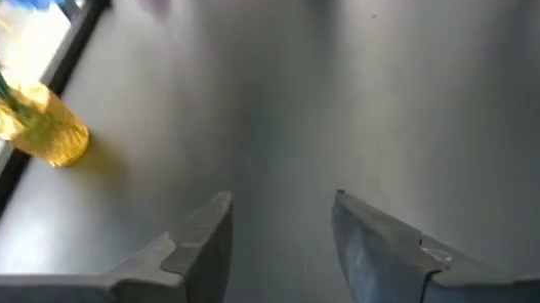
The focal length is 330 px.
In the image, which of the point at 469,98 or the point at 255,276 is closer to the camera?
the point at 255,276

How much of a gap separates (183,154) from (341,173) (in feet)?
0.55

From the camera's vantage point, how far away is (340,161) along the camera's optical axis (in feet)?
1.03

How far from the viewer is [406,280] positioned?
65mm

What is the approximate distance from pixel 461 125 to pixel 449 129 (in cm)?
1.1

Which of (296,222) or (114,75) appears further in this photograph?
(114,75)

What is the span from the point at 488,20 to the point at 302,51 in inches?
7.84

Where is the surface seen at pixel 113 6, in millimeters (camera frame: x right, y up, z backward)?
(-264, 244, -539)

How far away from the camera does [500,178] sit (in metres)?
0.28

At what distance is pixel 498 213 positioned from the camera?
10.46 inches

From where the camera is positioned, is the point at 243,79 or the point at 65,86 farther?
the point at 65,86

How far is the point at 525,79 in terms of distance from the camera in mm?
320

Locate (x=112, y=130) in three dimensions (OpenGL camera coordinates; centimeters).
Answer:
(-19.4, 2.6, -39.7)

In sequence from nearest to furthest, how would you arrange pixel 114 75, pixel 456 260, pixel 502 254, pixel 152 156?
pixel 456 260
pixel 502 254
pixel 152 156
pixel 114 75

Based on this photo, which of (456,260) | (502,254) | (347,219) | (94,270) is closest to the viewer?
(456,260)

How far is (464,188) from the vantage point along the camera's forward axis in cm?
28.0

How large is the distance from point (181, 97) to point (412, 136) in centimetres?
25.9

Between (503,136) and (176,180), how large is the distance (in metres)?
0.31

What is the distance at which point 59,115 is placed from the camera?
13.94 inches

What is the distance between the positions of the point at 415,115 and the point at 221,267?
288mm

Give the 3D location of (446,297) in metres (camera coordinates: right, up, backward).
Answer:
(0.028, -0.023, -0.054)

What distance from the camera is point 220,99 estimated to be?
0.39 m

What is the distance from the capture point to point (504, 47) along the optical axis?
342mm
